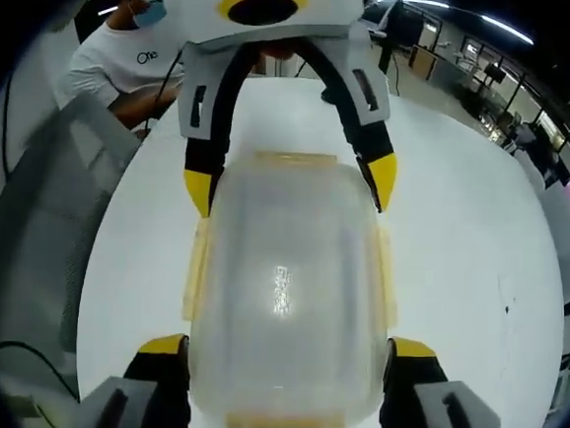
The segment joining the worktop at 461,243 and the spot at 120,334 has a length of 41.7 centimeters.
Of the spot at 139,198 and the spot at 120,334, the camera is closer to the spot at 120,334.
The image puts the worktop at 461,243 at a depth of 19.9 centimeters.
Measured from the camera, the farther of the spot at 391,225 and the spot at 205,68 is the spot at 391,225.
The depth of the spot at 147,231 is 19.8 centimeters.
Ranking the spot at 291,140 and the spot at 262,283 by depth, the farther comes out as the spot at 291,140.
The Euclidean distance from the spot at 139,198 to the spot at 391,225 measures 30.7 centimeters.
